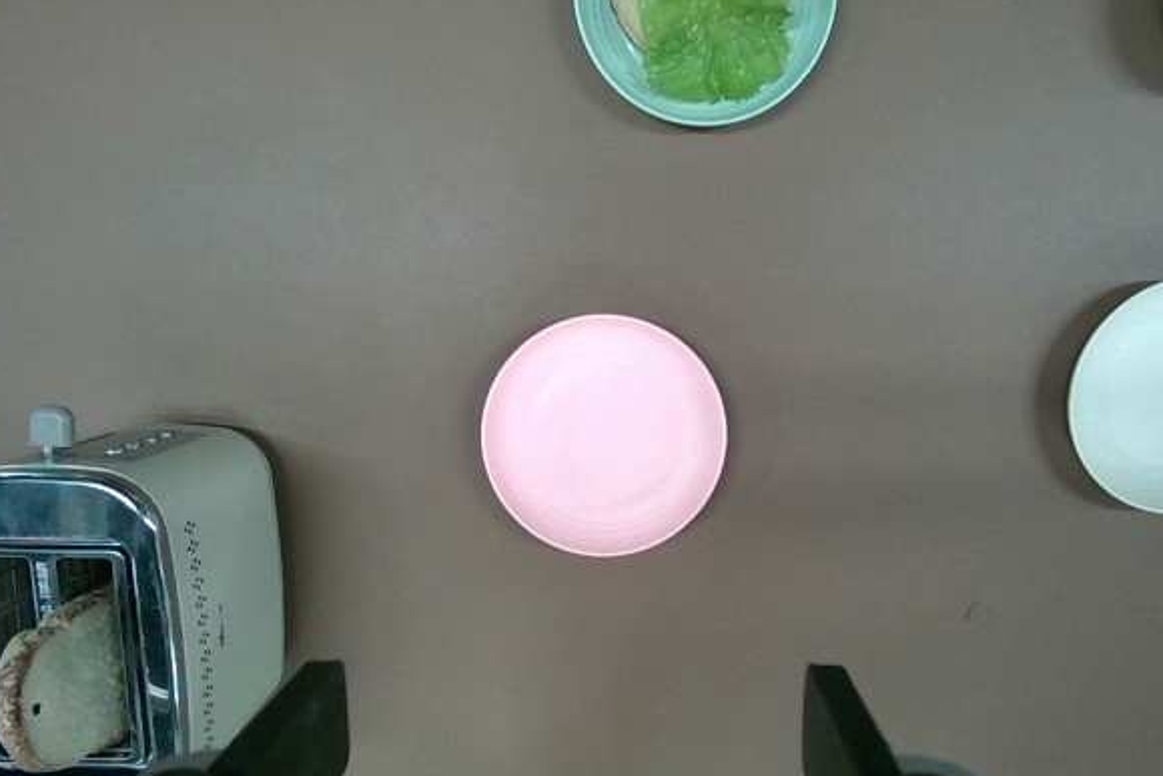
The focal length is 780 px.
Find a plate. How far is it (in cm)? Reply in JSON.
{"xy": [606, 434], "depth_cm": 66.0}
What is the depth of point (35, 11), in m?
0.60
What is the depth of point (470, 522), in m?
0.67
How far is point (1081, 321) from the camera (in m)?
0.65
